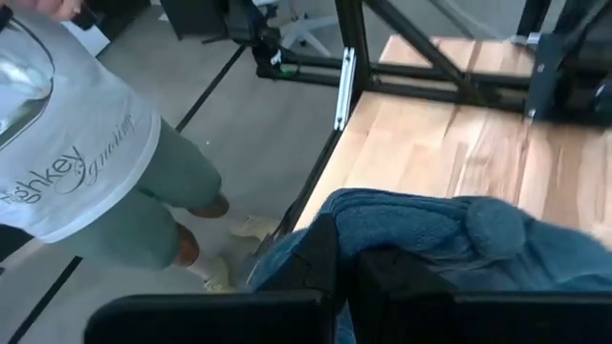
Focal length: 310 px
- Please tell me the depth of the white shirt at (77, 163) as seen from the camera.
(a) 477.4 centimeters
(b) 61.4 centimeters
(c) 121.6 centimeters
(d) 240.9 centimeters
- (b) 61.4 centimeters
- Checking: how far is the point at (86, 109) from my camera right now?
(a) 18.1 centimeters
(b) 60.2 centimeters
(c) 9.9 centimeters
(d) 33.0 centimeters
- (b) 60.2 centimeters
- Depth of the point at (488, 75) from the viewer?
(a) 58.5 centimeters
(b) 29.8 centimeters
(c) 114.9 centimeters
- (a) 58.5 centimeters
- Is the point at (232, 156) less than 95 centimeters from the camera?
(a) Yes
(b) No
- (b) No
- How distant is the point at (232, 156) from the point at (23, 160)?
(a) 132.8 centimeters
(b) 224.5 centimeters
- (a) 132.8 centimeters
- Which is at less depth: the point at (522, 42) or the point at (368, 223)?
(a) the point at (368, 223)
(b) the point at (522, 42)
- (a) the point at (368, 223)
- Does the camera see the point at (39, 269) at a greater distance than the point at (23, 160)?
(a) Yes
(b) No
- (a) Yes
- Can you measure the point at (522, 42) to the white shirt at (77, 163)?
(a) 92.7 centimeters
(b) 160.3 centimeters
- (a) 92.7 centimeters
